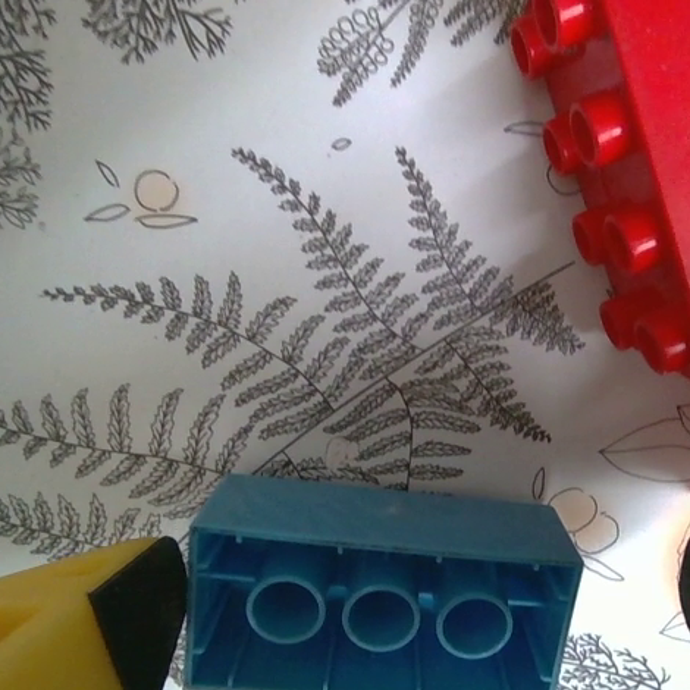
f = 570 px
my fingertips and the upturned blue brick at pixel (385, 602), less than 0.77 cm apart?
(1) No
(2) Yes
1
